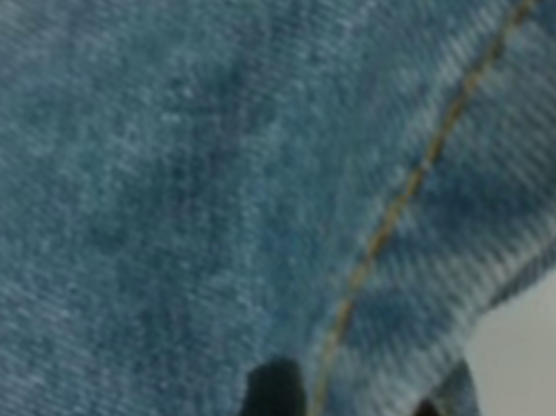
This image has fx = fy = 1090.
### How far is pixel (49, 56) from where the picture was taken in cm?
18.5 cm

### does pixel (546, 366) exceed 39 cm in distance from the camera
no

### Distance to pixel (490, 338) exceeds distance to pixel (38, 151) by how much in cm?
3.7 cm

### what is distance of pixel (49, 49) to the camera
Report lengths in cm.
18.5 cm

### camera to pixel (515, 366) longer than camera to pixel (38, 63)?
yes

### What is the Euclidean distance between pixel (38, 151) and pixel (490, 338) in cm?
9.9 cm

